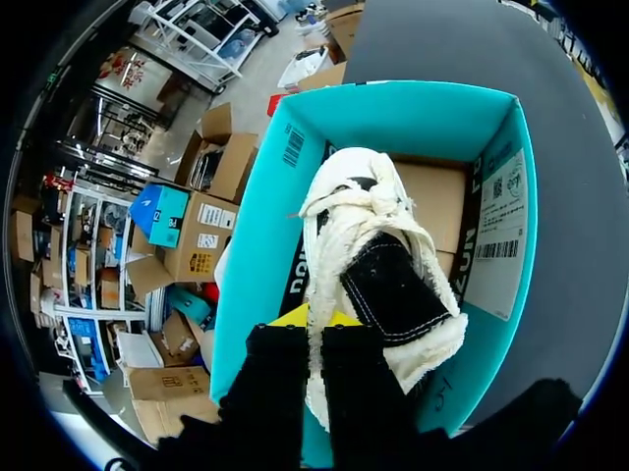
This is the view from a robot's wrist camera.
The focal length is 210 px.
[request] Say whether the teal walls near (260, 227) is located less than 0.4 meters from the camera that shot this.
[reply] yes
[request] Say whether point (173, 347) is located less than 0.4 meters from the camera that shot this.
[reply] no
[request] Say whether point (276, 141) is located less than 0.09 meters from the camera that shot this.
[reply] no
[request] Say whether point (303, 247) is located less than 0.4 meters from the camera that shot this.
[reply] yes
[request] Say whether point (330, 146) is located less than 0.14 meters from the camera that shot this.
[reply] no
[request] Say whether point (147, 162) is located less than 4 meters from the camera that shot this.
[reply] yes
